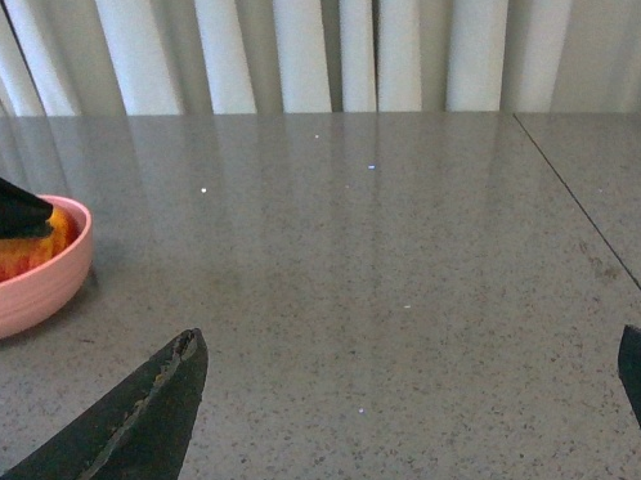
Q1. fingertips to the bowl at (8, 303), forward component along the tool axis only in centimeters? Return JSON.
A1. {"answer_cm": 14.7}

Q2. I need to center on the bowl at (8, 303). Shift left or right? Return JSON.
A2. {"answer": "left"}

